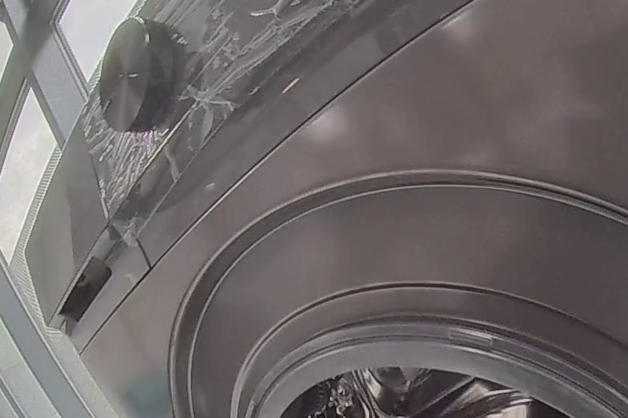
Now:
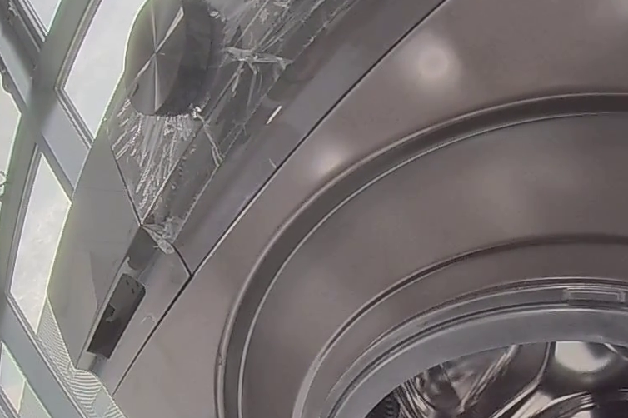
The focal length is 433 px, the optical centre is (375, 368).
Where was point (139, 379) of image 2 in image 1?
[104, 344]
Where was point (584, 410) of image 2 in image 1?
[518, 404]
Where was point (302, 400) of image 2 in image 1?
[241, 382]
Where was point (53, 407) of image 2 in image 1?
[23, 342]
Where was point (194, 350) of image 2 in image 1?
[152, 328]
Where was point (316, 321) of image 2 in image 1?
[254, 321]
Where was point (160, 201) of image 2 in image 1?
[126, 202]
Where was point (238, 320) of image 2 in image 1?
[190, 310]
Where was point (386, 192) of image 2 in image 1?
[312, 227]
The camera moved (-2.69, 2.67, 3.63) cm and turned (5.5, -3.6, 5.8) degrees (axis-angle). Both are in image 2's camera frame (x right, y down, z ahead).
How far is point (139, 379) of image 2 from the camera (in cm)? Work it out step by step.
In image 1: (104, 344)
Lens distortion: too large to triangulate
Depth by eye: about 31.4 cm
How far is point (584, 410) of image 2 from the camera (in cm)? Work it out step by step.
In image 1: (518, 404)
Lens distortion: too large to triangulate
Depth by eye: about 47.4 cm
